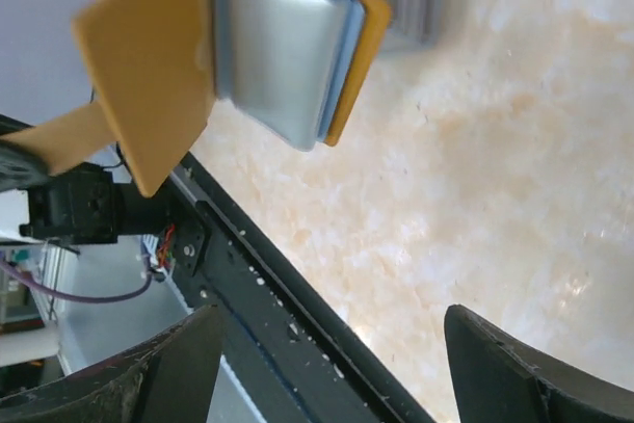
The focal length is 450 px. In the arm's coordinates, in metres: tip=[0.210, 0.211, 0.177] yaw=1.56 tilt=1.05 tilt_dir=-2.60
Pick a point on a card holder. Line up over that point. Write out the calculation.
Card holder: at (154, 83)
Spot straight below the gripper: (521, 279)
Gap right in the picture ≈ -0.080 m
Gap up in the picture ≈ 0.088 m
Picture right, in the arm's axes = (cos(yaw), sin(yaw)) = (cos(1.56), sin(1.56)) = (0.011, 1.000)
Picture up, in the arm's axes = (-sin(yaw), cos(yaw)) = (-1.000, 0.011)
Move = gap right × picture right + gap up × picture up = -0.080 × (0.011, 1.000) + 0.088 × (-1.000, 0.011) = (-0.089, -0.079) m
New position = tip + move = (0.210, 0.211) + (-0.089, -0.079) = (0.121, 0.132) m
Length of the move = √((-0.089)² + (-0.079)²) = 0.119 m
Already lined up (within 0.02 m)? 0.119 ≥ 0.02, so no
